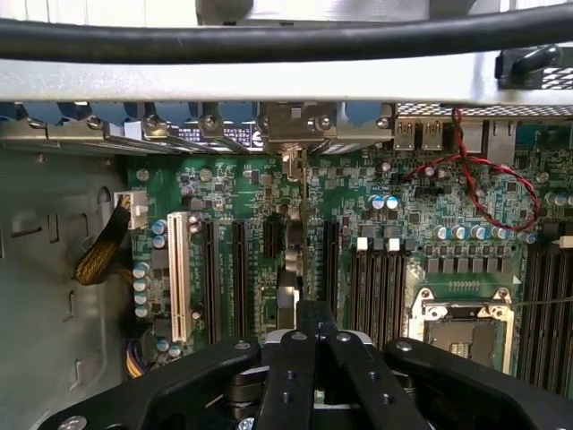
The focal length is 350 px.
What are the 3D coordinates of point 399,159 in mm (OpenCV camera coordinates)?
(76, -39, 234)

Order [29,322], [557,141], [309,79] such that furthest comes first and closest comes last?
[557,141] → [29,322] → [309,79]

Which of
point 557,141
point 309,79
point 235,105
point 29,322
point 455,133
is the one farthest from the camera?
point 557,141

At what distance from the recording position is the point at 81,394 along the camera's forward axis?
194 millimetres

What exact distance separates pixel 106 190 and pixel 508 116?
0.795ft

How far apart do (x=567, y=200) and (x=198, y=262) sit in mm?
256

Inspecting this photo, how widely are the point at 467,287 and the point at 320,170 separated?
13.3cm

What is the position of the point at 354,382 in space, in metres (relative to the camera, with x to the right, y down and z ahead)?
(0.017, 0.040, 0.085)

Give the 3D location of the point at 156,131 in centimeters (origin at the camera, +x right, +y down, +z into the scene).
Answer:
(-4.6, -3.1, 12.5)

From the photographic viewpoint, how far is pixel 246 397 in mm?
100

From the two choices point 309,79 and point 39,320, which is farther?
point 39,320

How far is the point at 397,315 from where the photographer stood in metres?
0.245

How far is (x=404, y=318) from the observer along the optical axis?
0.813 ft

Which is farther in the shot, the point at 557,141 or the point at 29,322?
the point at 557,141

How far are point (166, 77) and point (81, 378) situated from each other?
189mm

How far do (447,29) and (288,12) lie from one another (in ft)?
0.648

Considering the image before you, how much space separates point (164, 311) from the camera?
9.60 inches

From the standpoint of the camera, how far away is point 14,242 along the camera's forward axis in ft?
0.476

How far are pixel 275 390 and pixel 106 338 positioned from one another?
182mm

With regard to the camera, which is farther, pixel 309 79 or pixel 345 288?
pixel 345 288

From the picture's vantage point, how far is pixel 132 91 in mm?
81

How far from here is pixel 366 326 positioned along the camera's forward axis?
0.807 feet

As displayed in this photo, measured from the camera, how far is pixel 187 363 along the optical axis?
0.312ft
